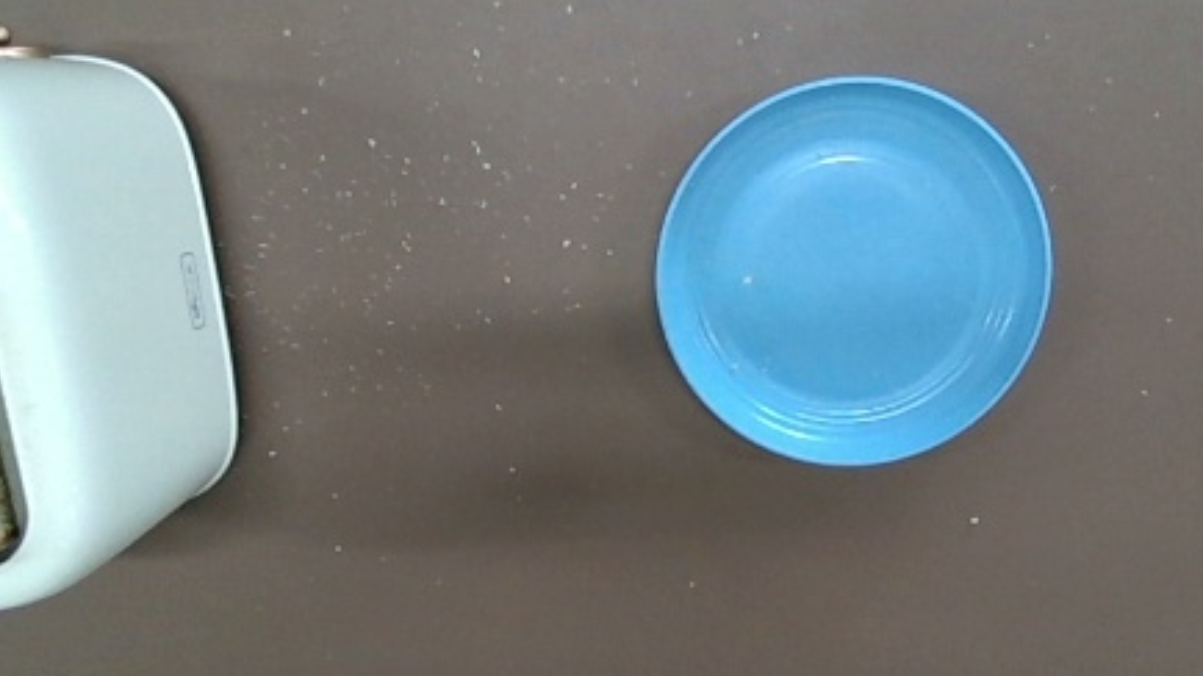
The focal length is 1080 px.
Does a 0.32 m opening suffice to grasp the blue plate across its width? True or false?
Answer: true
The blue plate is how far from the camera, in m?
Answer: about 0.554 m
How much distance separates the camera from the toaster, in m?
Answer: about 0.410 m
